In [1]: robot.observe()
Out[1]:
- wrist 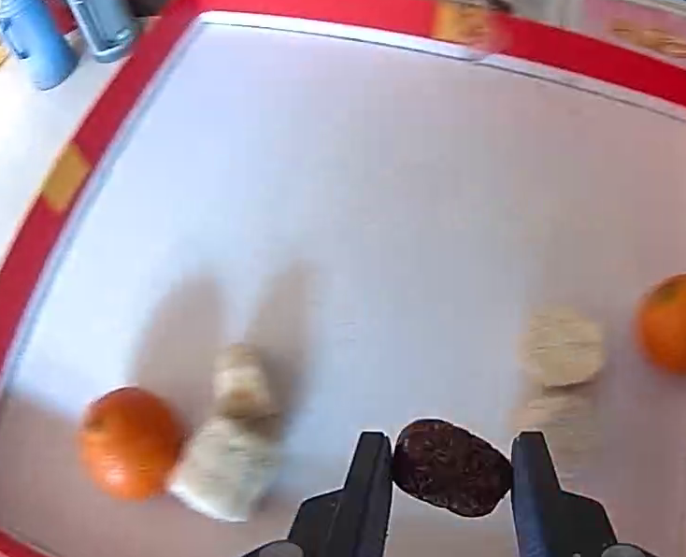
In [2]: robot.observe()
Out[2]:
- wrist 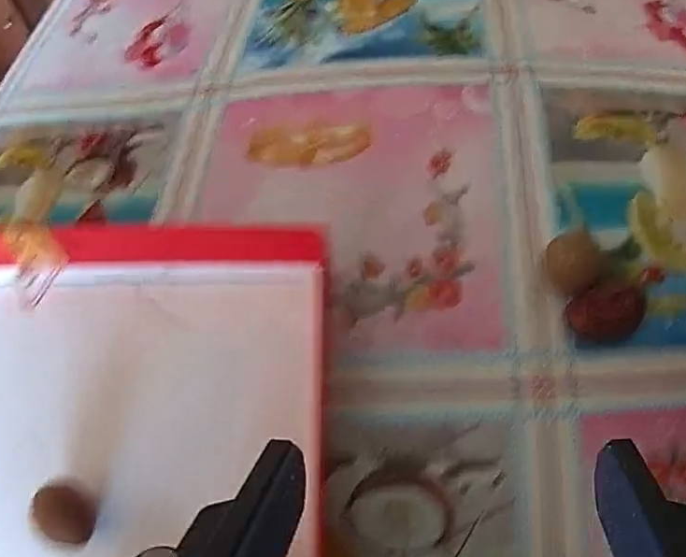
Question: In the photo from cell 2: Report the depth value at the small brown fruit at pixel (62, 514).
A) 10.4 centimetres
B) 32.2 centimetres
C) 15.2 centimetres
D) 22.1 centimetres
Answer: C

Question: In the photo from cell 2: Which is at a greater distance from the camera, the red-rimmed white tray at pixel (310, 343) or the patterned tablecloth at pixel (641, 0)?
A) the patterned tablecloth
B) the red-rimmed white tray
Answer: A

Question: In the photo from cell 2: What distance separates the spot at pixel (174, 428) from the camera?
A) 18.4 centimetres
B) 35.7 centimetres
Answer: A

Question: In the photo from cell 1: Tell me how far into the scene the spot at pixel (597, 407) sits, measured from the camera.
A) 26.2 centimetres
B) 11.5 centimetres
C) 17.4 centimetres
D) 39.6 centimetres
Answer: C

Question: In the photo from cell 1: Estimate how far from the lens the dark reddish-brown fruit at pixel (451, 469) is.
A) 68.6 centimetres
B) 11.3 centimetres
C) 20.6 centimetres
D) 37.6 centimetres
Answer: B

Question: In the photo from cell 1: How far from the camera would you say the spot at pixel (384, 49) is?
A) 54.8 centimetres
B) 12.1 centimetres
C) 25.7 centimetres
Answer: C

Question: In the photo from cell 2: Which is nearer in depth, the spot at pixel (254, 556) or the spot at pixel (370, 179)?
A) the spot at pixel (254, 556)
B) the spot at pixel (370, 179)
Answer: A

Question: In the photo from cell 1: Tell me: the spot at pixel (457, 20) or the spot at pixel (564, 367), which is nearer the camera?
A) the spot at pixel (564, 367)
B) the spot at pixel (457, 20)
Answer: A

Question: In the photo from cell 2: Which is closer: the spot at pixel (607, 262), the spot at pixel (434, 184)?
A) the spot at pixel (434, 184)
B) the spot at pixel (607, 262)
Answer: B

